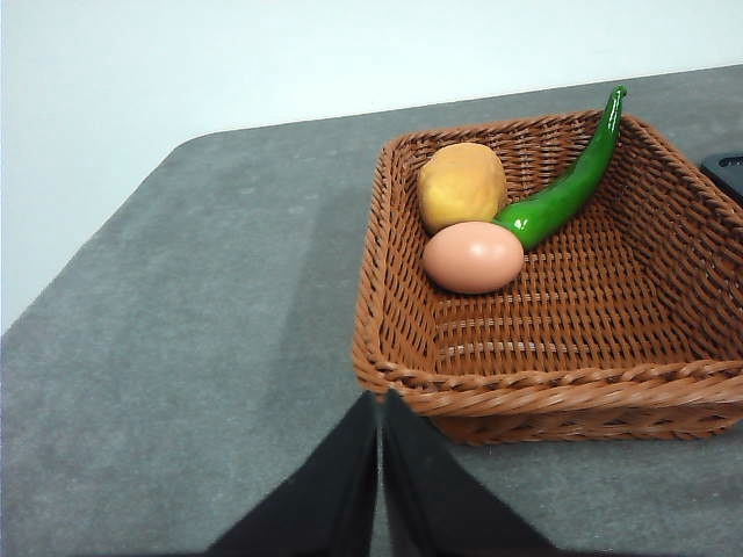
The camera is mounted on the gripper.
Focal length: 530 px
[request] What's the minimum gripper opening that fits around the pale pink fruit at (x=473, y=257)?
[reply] ~59 mm
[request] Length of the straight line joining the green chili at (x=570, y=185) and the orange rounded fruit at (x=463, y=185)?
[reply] ~81 mm
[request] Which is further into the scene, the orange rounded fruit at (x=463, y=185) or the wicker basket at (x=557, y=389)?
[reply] The orange rounded fruit
